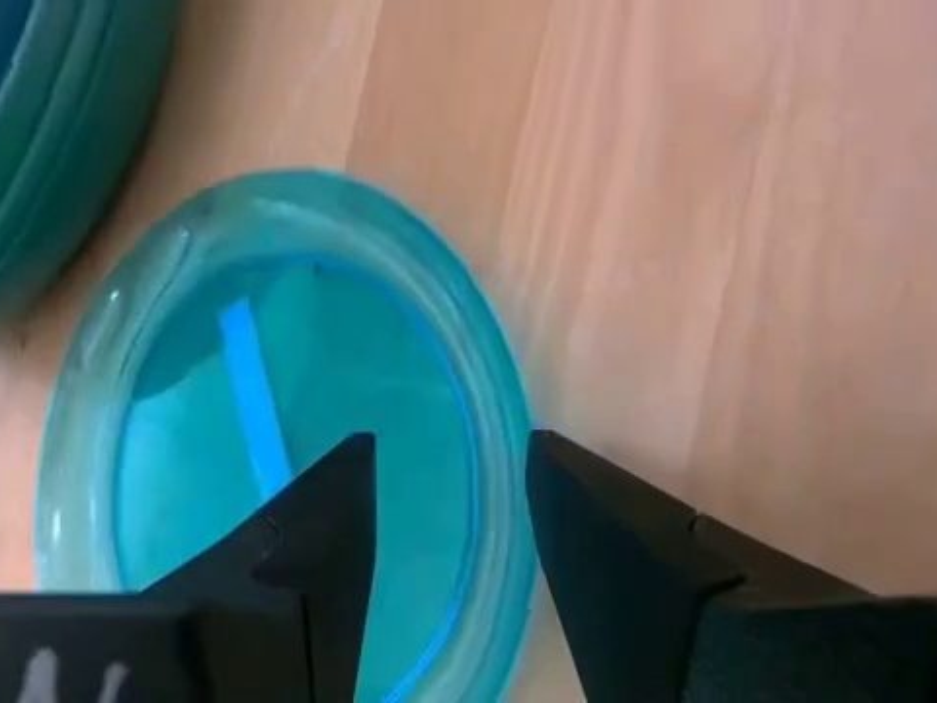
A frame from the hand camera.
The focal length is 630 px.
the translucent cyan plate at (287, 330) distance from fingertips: 76 millimetres
